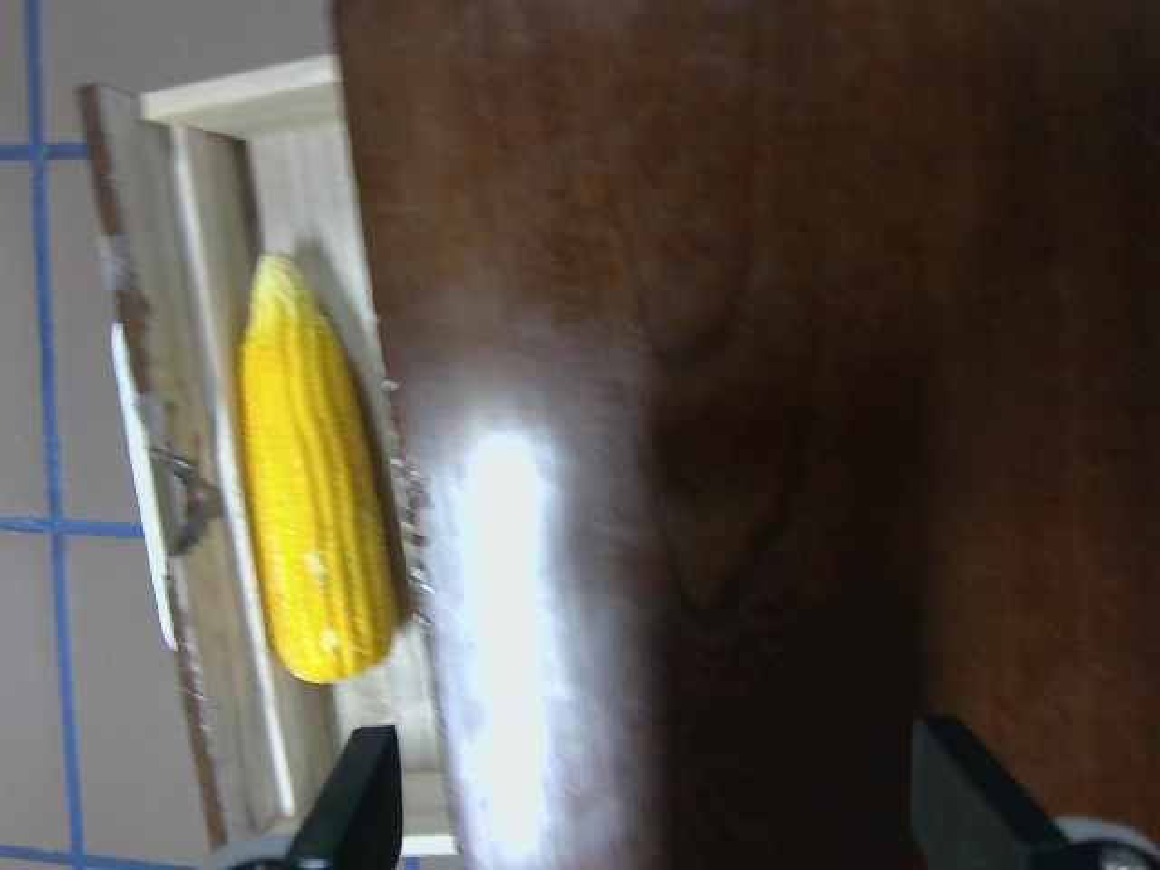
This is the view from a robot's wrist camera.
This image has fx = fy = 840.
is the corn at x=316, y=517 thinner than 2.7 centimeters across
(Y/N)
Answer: N
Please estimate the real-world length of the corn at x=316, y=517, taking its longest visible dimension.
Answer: around 18.0 centimeters
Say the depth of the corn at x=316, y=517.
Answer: around 34.2 centimeters
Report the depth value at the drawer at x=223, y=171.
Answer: around 36.2 centimeters
